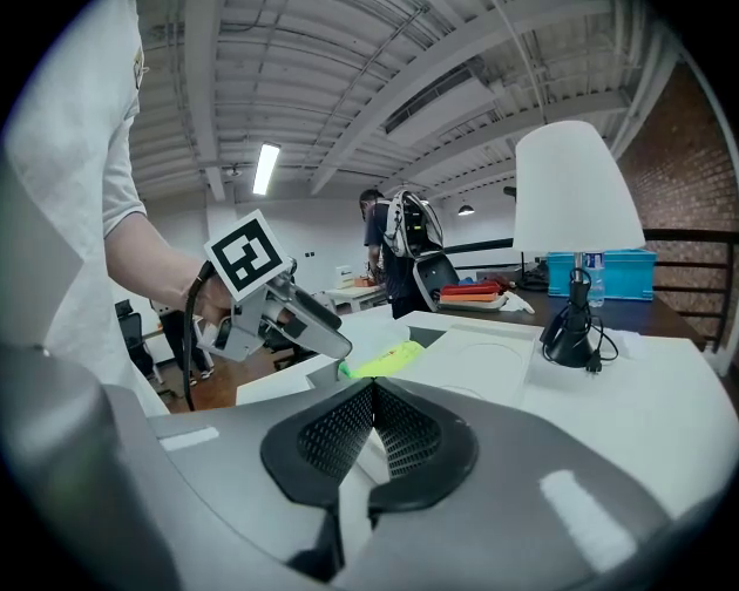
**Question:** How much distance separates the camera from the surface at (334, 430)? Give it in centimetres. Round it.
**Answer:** 7 cm

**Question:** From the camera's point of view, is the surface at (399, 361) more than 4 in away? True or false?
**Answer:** true

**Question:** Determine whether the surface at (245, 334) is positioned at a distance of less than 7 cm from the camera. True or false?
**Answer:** false

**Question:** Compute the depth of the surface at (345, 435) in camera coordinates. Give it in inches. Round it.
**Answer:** 3 in

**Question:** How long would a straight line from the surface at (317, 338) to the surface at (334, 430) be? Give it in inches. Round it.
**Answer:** 5 in

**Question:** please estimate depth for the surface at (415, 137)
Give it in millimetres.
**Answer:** 1995 mm

